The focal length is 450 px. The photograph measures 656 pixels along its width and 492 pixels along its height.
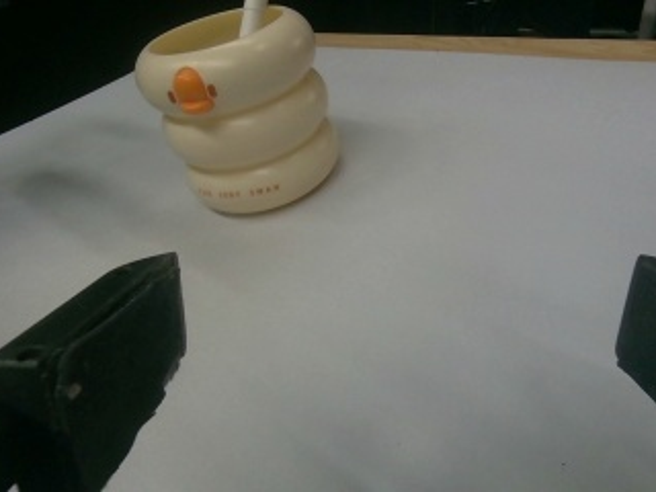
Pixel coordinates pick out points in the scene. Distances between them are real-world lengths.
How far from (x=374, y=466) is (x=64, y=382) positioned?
0.393 ft

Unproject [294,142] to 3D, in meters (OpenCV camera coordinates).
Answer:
(-0.019, -0.058, 0.253)

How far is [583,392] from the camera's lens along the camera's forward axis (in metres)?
0.152

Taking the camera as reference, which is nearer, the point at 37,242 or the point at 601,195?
the point at 601,195

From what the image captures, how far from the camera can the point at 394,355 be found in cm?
18.2

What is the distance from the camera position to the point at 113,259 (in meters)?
0.283

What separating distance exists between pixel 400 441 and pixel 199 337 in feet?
0.357

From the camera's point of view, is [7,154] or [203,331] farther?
[7,154]

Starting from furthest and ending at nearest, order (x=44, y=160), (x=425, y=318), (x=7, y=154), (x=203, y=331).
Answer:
(x=7, y=154) → (x=44, y=160) → (x=203, y=331) → (x=425, y=318)

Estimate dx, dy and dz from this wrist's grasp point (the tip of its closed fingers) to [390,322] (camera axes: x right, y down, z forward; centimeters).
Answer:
(1.2, 2.7, 8.4)

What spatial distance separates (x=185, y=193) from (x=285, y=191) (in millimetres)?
97

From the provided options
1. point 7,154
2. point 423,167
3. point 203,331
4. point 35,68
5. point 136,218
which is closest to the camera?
point 203,331

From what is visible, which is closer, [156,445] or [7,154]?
[156,445]

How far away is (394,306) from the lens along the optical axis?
0.201 meters

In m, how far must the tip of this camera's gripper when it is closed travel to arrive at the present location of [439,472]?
0.079

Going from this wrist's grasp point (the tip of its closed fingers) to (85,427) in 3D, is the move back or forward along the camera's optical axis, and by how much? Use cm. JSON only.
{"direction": "back", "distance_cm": 5.0}

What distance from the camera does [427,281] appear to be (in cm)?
20.8

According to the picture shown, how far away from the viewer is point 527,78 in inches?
13.42

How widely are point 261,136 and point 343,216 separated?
6.4 centimetres

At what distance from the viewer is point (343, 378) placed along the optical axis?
0.590 feet

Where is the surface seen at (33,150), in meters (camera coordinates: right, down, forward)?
(-0.293, -0.095, 0.460)

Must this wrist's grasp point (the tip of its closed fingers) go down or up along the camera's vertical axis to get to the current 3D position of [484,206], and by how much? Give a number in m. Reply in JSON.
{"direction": "up", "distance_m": 0.028}

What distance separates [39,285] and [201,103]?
0.512 ft

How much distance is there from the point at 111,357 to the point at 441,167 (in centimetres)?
24.3

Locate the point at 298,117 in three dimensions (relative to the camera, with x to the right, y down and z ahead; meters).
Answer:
(-0.016, -0.071, 0.247)

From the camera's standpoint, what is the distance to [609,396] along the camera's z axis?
148 mm

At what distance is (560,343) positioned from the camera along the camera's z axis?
16.8 centimetres
